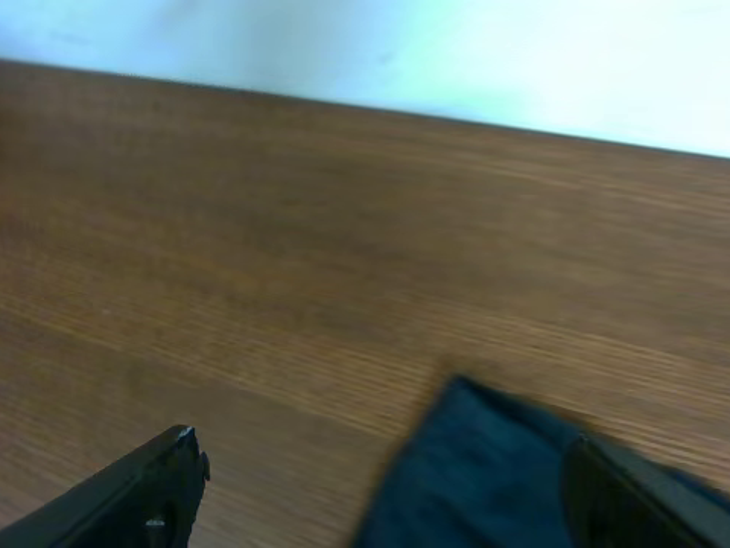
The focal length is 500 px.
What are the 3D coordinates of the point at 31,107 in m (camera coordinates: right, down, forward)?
(-0.206, -0.103, 0.308)

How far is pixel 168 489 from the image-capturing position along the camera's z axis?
82mm

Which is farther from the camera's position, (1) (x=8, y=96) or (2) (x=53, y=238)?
(1) (x=8, y=96)

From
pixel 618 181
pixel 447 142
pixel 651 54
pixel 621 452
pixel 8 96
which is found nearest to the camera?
pixel 621 452

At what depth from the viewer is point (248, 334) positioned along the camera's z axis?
22.5 cm

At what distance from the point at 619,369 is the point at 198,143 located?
0.231 metres

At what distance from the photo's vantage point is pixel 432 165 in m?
0.233

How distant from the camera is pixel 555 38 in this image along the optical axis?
0.588ft

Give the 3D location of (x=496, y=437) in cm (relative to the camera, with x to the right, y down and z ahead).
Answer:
(5.1, 6.3, 18.8)

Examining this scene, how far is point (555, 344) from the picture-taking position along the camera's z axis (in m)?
0.194

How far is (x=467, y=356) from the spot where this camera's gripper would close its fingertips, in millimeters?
112

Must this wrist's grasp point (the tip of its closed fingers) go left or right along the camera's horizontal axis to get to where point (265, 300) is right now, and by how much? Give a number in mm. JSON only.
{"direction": "left", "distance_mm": 48}

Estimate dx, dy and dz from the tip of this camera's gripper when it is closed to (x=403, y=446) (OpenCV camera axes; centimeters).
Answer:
(1.3, 3.4, 10.0)

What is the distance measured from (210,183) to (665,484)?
0.239m

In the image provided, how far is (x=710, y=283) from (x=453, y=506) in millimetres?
132

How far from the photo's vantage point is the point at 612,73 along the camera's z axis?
185 millimetres

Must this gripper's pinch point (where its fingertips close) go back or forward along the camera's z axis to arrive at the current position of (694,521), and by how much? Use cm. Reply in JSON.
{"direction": "back", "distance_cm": 3.6}

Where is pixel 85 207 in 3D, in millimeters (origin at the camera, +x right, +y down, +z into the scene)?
(-151, -36, 271)

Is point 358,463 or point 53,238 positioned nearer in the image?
point 358,463

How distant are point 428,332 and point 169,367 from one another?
119 millimetres

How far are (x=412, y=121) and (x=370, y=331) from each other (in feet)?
0.351

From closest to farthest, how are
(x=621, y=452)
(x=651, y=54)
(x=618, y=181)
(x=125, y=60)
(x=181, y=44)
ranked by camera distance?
(x=621, y=452) → (x=651, y=54) → (x=618, y=181) → (x=181, y=44) → (x=125, y=60)

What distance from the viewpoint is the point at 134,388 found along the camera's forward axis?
0.229m

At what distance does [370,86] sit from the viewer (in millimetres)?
238

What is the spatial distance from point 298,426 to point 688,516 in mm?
165

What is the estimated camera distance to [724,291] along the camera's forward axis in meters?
0.186

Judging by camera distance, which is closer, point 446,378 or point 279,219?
point 446,378
